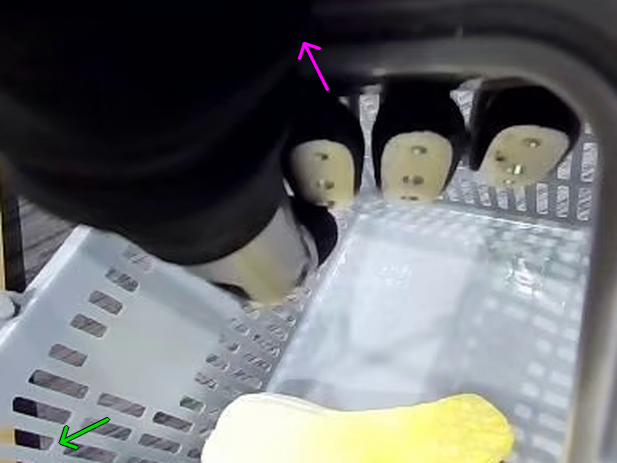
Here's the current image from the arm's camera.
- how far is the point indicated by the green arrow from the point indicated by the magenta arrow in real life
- About 278 mm, straight-line.
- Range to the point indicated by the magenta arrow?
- Roughly 65 mm.
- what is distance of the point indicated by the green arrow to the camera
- It's about 267 mm away.
